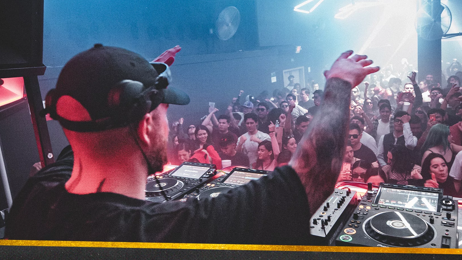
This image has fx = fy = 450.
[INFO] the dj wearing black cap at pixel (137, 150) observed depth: 0.891 m
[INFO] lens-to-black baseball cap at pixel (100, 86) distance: 0.835 m
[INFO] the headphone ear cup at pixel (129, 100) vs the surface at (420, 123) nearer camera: The headphone ear cup at pixel (129, 100)
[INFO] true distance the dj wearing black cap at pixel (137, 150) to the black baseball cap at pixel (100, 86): 0.145 m
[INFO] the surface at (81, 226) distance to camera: 0.884 m
